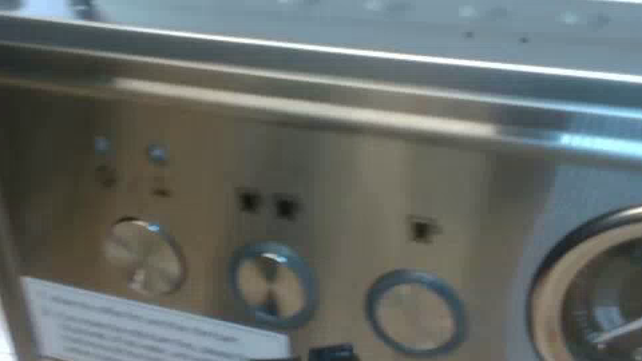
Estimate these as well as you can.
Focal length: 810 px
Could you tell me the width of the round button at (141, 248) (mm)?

19

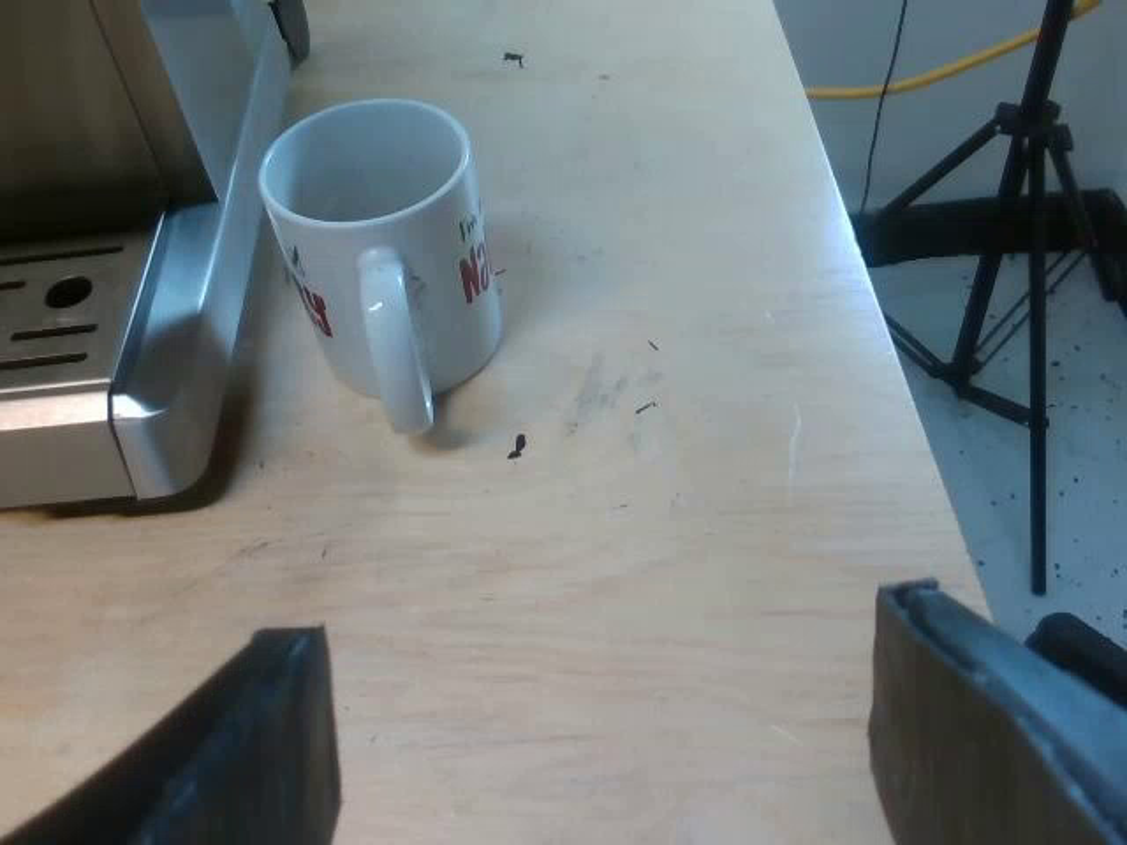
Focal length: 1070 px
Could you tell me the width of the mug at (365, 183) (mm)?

77

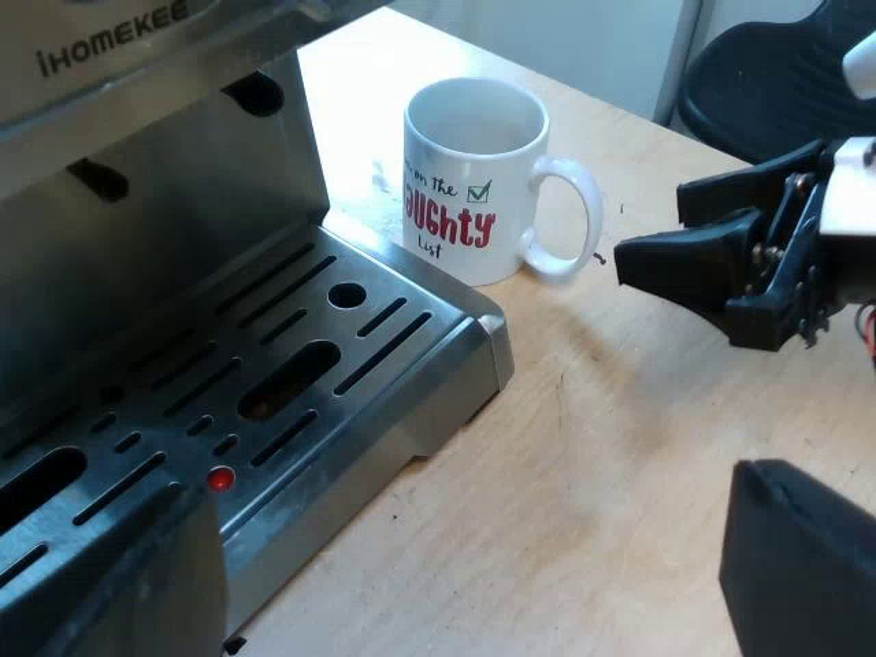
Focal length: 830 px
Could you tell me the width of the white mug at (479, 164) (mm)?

105

